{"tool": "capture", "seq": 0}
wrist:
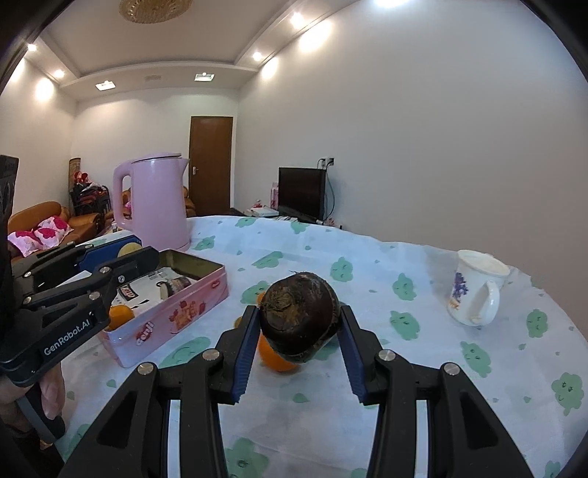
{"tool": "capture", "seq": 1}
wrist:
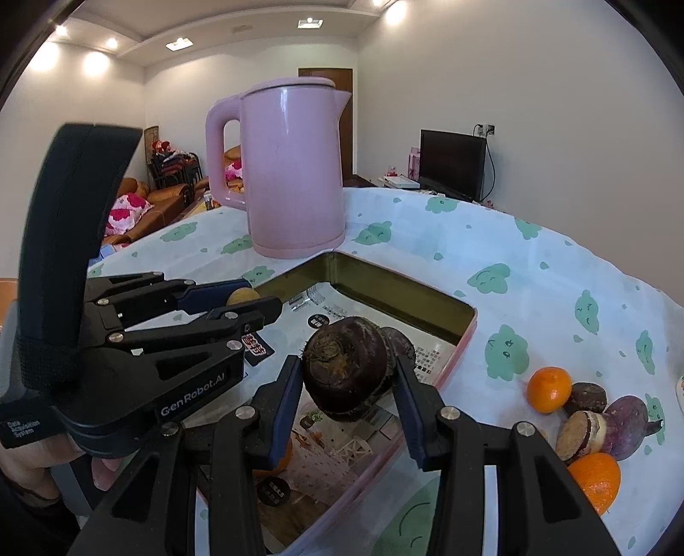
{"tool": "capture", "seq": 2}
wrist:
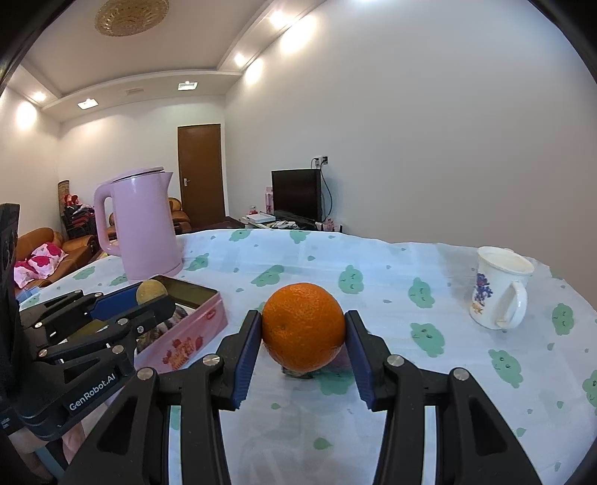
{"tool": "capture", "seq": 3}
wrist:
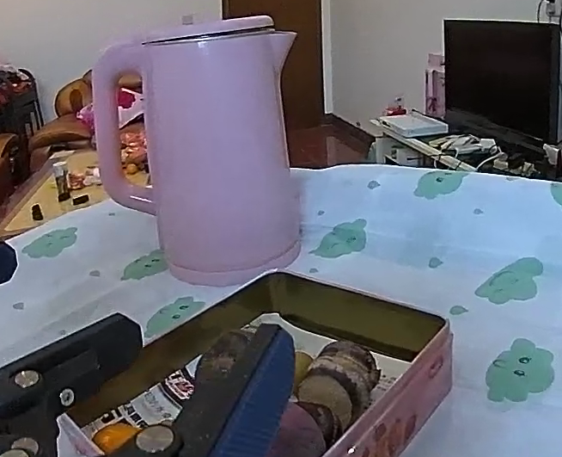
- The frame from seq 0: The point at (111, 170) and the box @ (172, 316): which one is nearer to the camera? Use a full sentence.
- Of the two, the point at (111, 170) and the box @ (172, 316), the one nearest the camera is the box @ (172, 316).
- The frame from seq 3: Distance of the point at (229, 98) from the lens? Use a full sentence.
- The depth of the point at (229, 98) is 438 mm.
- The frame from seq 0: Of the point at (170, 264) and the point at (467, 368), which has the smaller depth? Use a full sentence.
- Depth-wise, of the point at (170, 264) and the point at (467, 368), the nearer is the point at (467, 368).
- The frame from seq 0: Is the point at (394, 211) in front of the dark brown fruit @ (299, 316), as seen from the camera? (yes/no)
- no
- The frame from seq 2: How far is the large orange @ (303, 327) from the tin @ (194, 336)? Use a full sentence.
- Measured in 3D, the distance from the large orange @ (303, 327) to the tin @ (194, 336) is 182 mm.
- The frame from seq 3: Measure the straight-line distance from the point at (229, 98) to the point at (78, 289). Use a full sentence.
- Between the point at (229, 98) and the point at (78, 289), the distance is 234 mm.
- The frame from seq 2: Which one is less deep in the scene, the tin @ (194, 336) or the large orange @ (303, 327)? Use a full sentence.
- The tin @ (194, 336) and the large orange @ (303, 327) differ in depth, and the closer of them is the large orange.
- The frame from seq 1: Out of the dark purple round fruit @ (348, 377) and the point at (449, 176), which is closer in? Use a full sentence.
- Checking the dark purple round fruit @ (348, 377) against the point at (449, 176), the one with less depth is the dark purple round fruit @ (348, 377).
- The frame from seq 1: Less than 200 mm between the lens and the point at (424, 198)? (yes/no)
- no
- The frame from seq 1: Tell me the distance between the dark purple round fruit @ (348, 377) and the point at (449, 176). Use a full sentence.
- As the crow flies, the dark purple round fruit @ (348, 377) to the point at (449, 176) is 1980 mm.
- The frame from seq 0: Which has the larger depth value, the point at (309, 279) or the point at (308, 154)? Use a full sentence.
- Between the point at (309, 279) and the point at (308, 154), the object deeper in the scene is the point at (308, 154).
